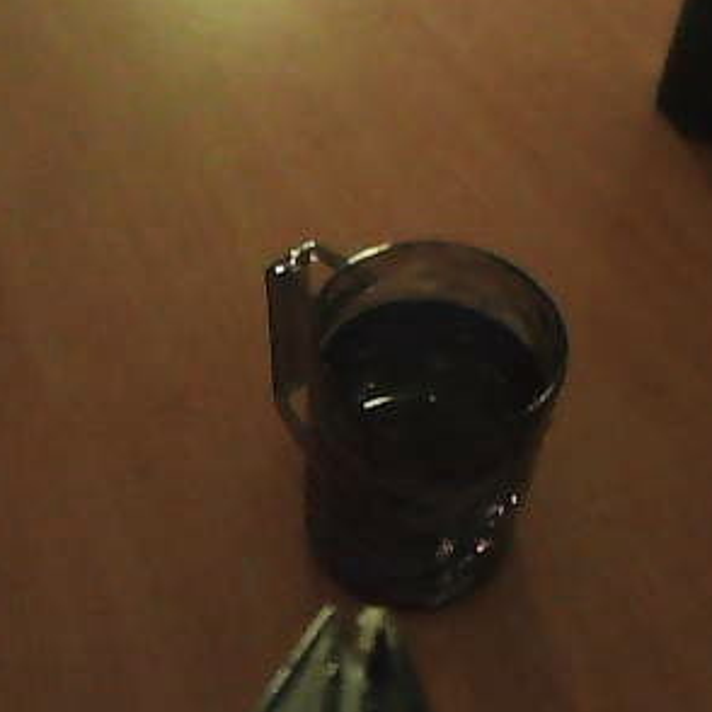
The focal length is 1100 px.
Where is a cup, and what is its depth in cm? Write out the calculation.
Pixel: (422, 347)
Endpoints: (414, 243), (421, 606)
Size in the image = √((421 − 414)² + (606 − 243)²) = 363 px
Physical size ≈ 11.6 cm
Depth = focal length × physical size / size in the image = 1100 × 11.6 / 363 = 35.2 cm
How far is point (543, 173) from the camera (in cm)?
53.8
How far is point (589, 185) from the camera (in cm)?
53.6
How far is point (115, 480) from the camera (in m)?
0.381
